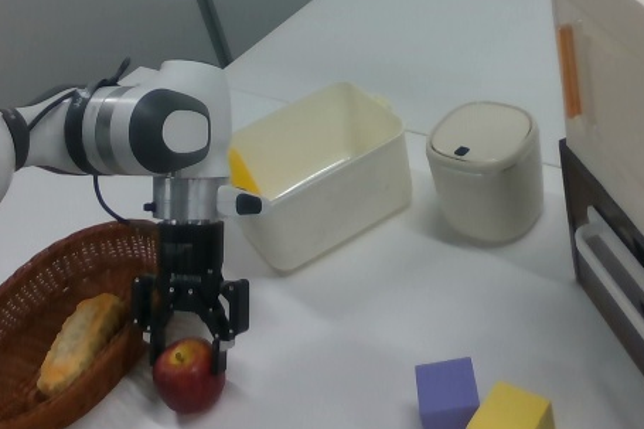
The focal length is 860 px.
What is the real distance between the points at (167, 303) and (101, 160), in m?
0.20
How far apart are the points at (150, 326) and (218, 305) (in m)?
0.08
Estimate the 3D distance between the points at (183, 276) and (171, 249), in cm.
4.3
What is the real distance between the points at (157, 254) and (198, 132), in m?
0.16
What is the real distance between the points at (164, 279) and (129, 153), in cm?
19.5
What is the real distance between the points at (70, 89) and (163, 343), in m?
0.32
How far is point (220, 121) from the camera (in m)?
0.97
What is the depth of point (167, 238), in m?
0.96
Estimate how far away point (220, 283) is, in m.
0.97
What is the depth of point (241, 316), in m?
0.97
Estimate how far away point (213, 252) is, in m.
0.97
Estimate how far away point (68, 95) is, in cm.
91.8
